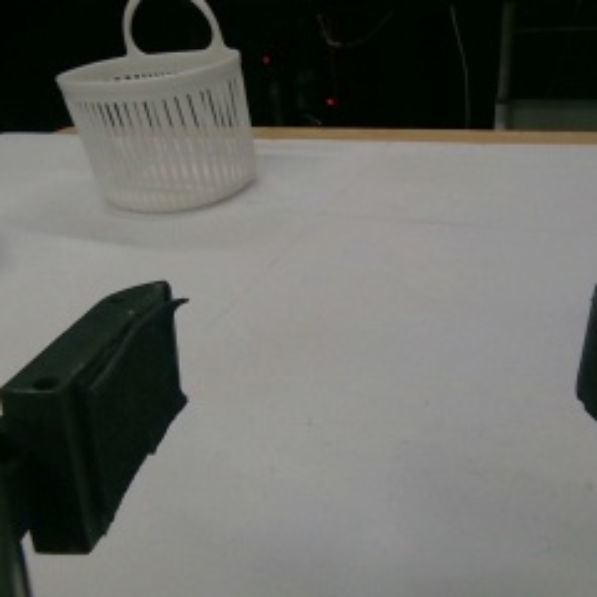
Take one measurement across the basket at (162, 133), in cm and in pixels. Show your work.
True span ≈ 12.2 cm
Edge pixels: (79, 139), (239, 75)
Span in pixels = √((239 − 79)² + (139 − 75)²) = 172 px
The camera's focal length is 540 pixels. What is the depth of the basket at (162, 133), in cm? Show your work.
Distance = focal length × true span ÷ span in pixels = 540 × 12.2 ÷ 172 = 38.3 cm
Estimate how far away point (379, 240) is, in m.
0.32
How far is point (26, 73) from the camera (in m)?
1.38
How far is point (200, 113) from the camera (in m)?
0.36
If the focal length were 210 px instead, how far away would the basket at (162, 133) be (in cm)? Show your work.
Distance = focal length × true span ÷ span in pixels = 210 × 12.2 ÷ 172 = 14.9 cm
